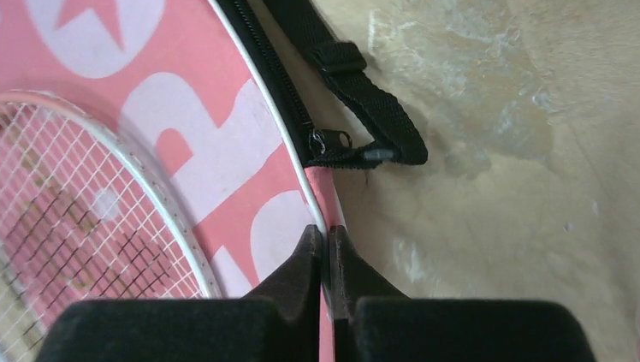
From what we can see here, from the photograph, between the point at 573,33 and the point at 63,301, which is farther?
the point at 63,301

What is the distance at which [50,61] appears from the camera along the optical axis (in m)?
0.210

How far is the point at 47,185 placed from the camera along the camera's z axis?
228 mm

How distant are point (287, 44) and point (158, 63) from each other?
0.063 metres

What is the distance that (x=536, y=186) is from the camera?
16.0 cm

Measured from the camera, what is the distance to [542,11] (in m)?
0.148

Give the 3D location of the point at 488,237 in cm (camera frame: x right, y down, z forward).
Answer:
(7.9, 2.6, 17.0)

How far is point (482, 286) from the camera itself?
176mm

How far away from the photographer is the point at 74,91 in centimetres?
20.8

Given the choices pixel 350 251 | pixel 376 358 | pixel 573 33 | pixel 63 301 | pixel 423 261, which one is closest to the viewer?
pixel 376 358

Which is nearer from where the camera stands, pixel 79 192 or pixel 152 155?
pixel 152 155

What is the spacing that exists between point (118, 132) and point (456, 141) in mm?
173

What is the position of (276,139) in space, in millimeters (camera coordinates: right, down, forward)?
(-19, -19, 169)

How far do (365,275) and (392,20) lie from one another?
122 millimetres

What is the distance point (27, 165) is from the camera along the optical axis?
0.757 ft

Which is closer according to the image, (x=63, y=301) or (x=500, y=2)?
(x=500, y=2)

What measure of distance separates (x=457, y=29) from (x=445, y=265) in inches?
4.26

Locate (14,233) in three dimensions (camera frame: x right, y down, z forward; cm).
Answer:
(-20.6, 3.5, 25.3)

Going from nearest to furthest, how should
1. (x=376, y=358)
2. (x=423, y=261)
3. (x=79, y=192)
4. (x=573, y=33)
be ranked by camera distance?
(x=376, y=358) < (x=573, y=33) < (x=423, y=261) < (x=79, y=192)

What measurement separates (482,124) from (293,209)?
0.093 meters

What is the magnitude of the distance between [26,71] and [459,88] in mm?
238

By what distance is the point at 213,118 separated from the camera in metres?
0.178

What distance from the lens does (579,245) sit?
0.524ft
